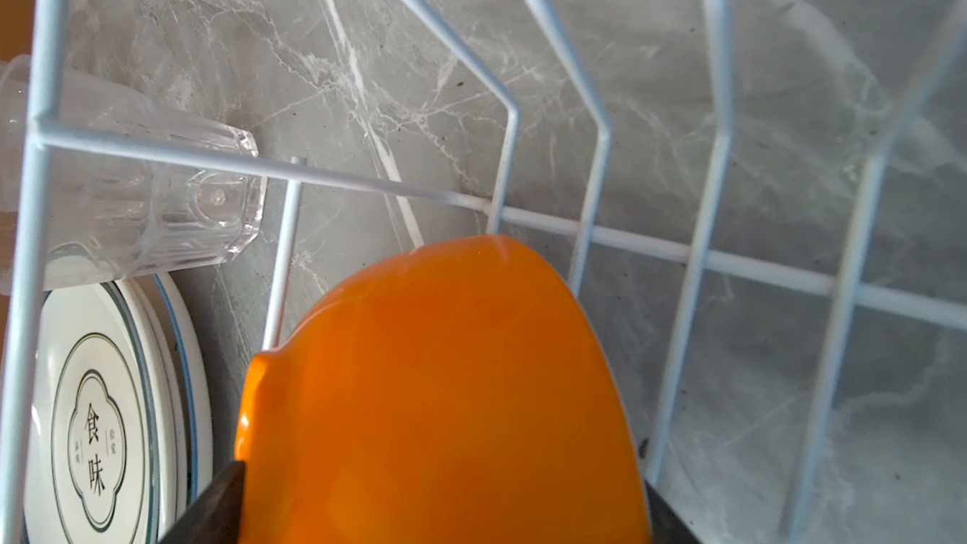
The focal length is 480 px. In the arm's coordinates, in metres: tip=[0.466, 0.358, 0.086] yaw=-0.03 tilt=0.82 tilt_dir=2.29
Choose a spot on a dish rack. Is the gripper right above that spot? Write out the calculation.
Dish rack: pixel (954, 31)
Going straight down, the gripper lands at: (422, 484)
Offset right in the picture ≈ 0.092 m
Offset up in the picture ≈ 0.085 m
Picture right, in the arm's axes = (cos(yaw), sin(yaw)) = (cos(-0.03), sin(-0.03)) = (1.000, -0.030)
Picture up, in the arm's axes = (-sin(yaw), cos(yaw)) = (0.030, 1.000)
Move = offset right * picture right + offset up * picture up = 0.092 * (1.000, -0.030) + 0.085 * (0.030, 1.000) = (0.095, 0.082) m
Goal = tip + move = (0.466, 0.358) + (0.095, 0.082) = (0.561, 0.440) m
Length of the move = sqrt(0.095^2 + 0.082^2) = 0.125 m
Lined up (within 0.02 m)? 0.125 >= 0.02, so no
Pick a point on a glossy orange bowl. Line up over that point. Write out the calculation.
Glossy orange bowl: pixel (446, 522)
Going straight down, the gripper lands at: (422, 484)
Offset right in the picture ≈ 0.018 m
Offset up in the picture ≈ 0.007 m (measured parallel to the ground, though from here the point appears below the landing spot)
Picture right, in the arm's axes = (cos(yaw), sin(yaw)) = (cos(-0.03), sin(-0.03)) = (1.000, -0.030)
Picture up, in the arm's axes = (-sin(yaw), cos(yaw)) = (0.030, 1.000)
Move = offset right * picture right + offset up * picture up = 0.018 * (1.000, -0.030) + 0.007 * (0.030, 1.000) = (0.018, 0.006) m
Goal = tip + move = (0.466, 0.358) + (0.018, 0.006) = (0.484, 0.364) m
Length of the move = sqrt(0.018^2 + 0.006^2) = 0.019 m
Lined up already (within 0.02 m)? 0.019 < 0.02, so yes
